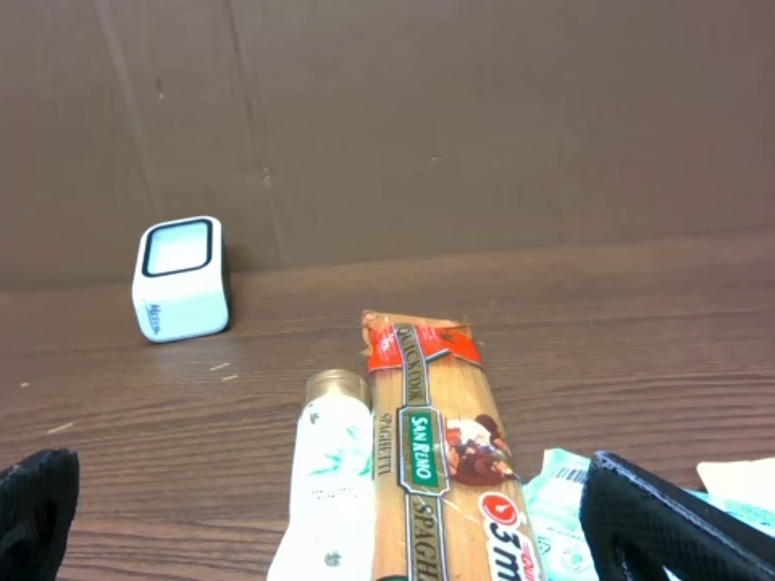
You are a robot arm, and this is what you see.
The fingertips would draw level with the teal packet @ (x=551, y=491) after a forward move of 0.139m.
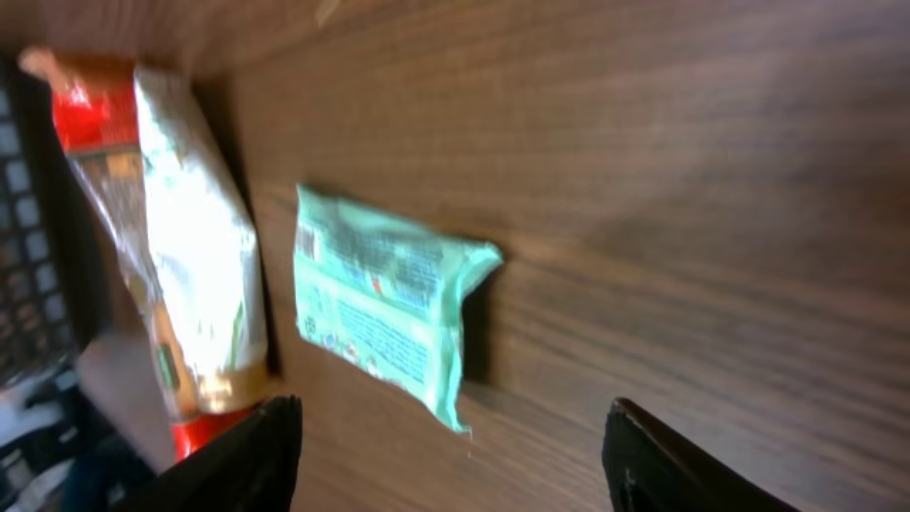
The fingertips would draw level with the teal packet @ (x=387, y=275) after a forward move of 0.098m.
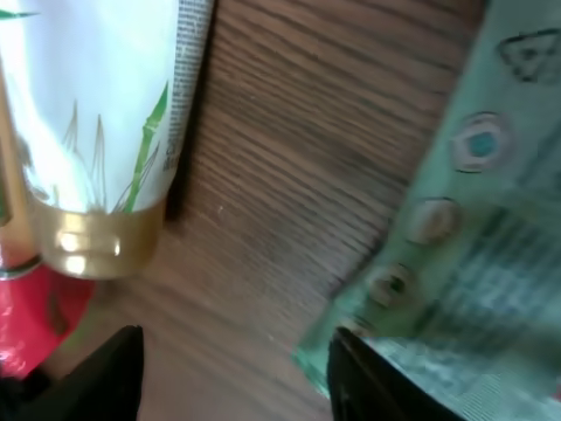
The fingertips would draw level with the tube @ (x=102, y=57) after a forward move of 0.054m.
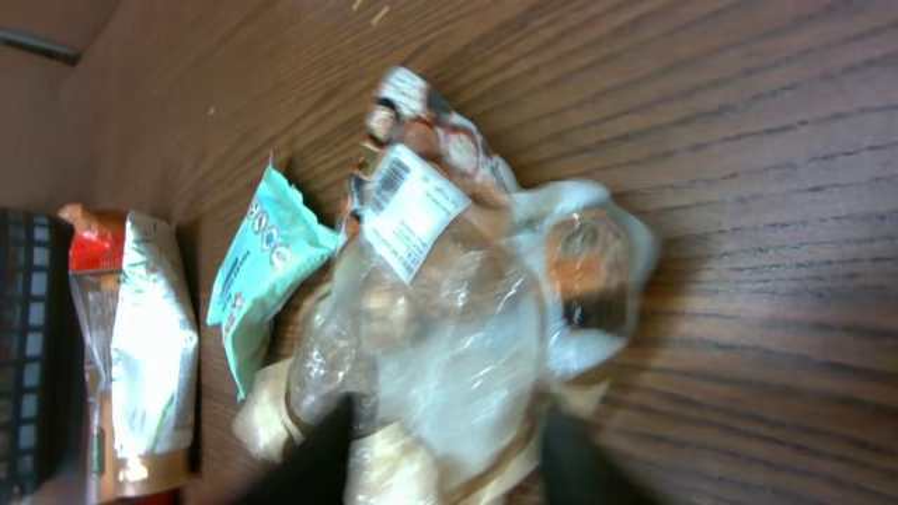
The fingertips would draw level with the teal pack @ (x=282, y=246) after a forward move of 0.155m.
